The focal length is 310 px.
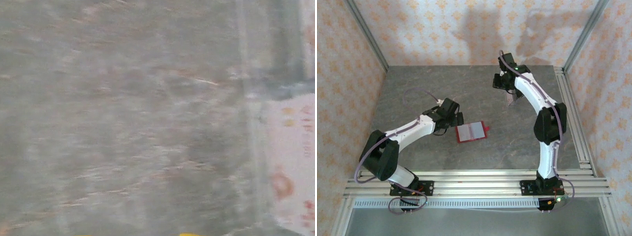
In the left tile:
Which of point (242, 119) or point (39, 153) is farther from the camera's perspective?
point (39, 153)

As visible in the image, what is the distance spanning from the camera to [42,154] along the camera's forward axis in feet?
0.848

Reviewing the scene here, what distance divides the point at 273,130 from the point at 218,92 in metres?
0.048

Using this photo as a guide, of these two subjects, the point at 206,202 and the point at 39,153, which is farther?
the point at 39,153

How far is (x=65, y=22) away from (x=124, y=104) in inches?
3.57

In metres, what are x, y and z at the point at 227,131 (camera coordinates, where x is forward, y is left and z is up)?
(0.238, -0.053, -0.011)

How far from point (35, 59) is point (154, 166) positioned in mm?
141

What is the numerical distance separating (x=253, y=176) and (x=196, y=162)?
0.043 meters

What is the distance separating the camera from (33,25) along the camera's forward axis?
0.883 ft

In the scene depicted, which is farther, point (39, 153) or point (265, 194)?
point (39, 153)

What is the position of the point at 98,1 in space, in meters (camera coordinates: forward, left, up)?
(0.262, 0.051, 0.100)

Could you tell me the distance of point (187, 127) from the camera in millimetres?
242

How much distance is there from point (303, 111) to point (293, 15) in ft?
0.248

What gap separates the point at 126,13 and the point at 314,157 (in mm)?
177

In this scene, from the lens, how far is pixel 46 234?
0.252 m

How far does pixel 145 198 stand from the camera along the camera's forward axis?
0.242 meters

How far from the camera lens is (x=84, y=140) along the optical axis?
0.254 meters

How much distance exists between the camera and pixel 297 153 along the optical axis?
0.658 feet

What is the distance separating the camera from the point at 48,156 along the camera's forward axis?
25.7 cm

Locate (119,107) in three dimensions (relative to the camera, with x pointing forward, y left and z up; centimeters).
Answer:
(25.2, 3.2, 0.9)

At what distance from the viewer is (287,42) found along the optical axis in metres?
0.232
